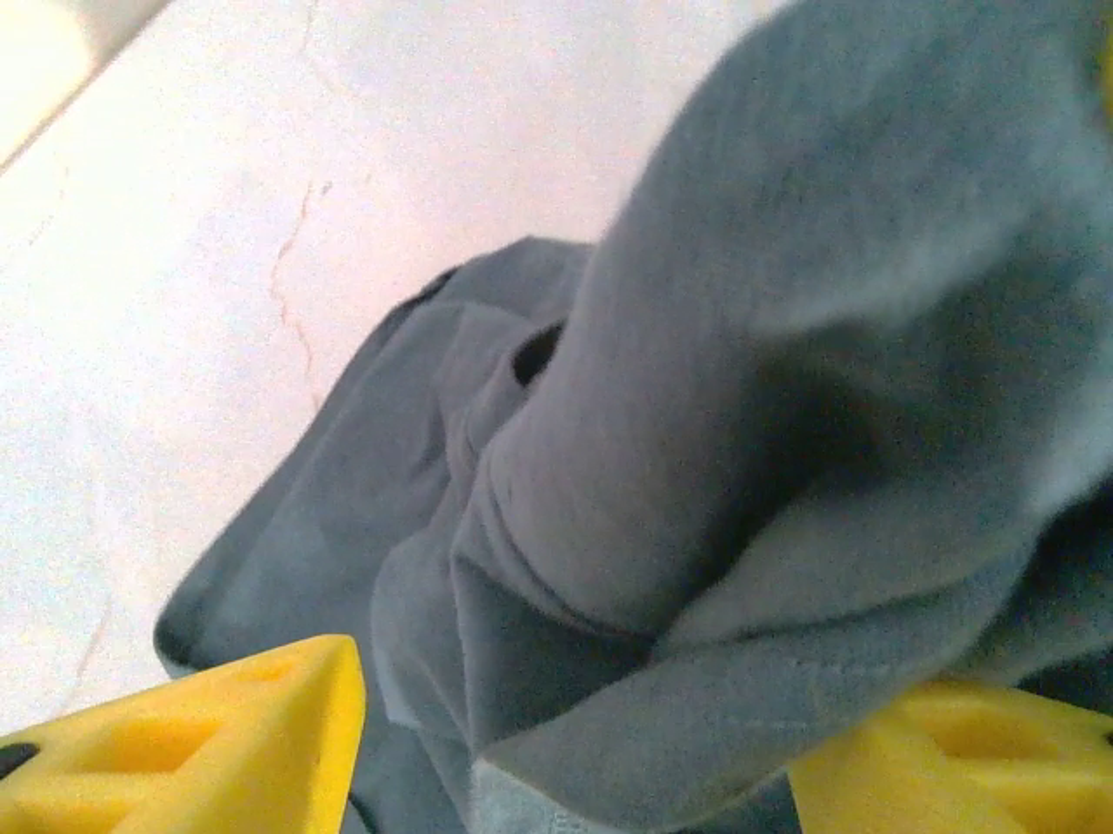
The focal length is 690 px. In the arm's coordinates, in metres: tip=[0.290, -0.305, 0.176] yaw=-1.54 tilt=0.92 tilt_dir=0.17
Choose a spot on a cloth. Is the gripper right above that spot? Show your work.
Cloth: at (647, 503)
Spot straight below the gripper: (575, 674)
Gap right in the image ~ 0.014 m
Gap up in the image ~ 0.016 m
Image right, in the arm's axes = (cos(yaw), sin(yaw)) = (cos(-1.54), sin(-1.54)) = (0.031, -1.000)
Image up, in the arm's axes = (-sin(yaw), cos(yaw)) = (1.000, 0.031)
Move = gap right * image right + gap up * image up = 0.014 * (0.031, -1.000) + 0.016 * (1.000, 0.031) = (0.016, -0.014) m
Target = tip + move = (0.290, -0.305) + (0.016, -0.014) = (0.306, -0.319) m
Length of the move = sqrt(0.016**2 + (-0.014)**2) = 0.021 m
Lined up (within 0.02 m)? 0.021 >= 0.02, so no
